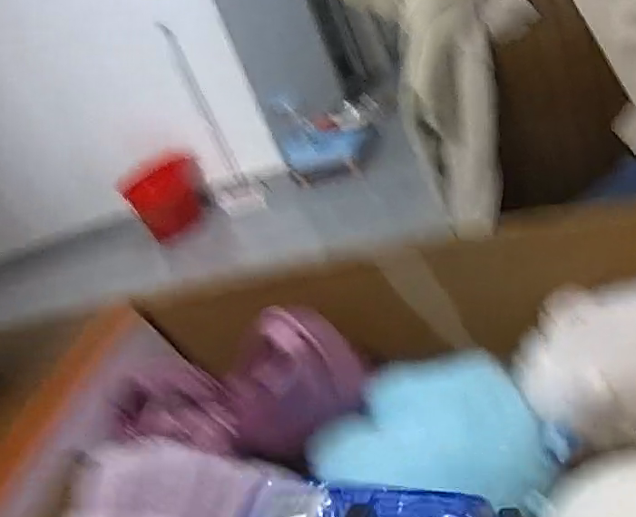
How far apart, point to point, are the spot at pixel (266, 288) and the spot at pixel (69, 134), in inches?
About 120.1 inches apart.
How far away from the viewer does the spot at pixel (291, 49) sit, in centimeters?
Approximately 300.9 centimeters.
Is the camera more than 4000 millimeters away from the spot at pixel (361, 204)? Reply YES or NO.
NO
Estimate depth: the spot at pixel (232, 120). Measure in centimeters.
Maybe 275.0 centimeters.
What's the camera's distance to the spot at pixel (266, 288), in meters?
0.292 meters or so.
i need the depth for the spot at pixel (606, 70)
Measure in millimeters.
Close to 755 millimeters.
